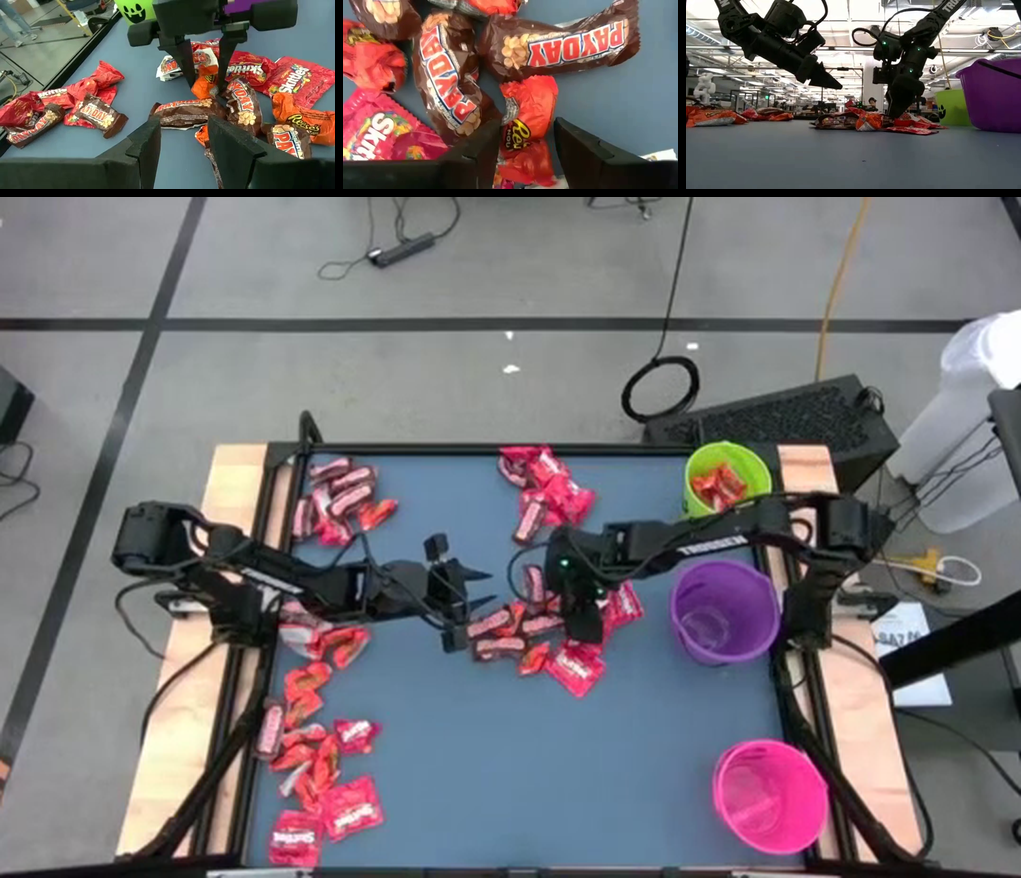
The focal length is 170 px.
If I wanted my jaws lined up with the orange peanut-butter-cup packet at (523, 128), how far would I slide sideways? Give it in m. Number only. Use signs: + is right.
-0.004

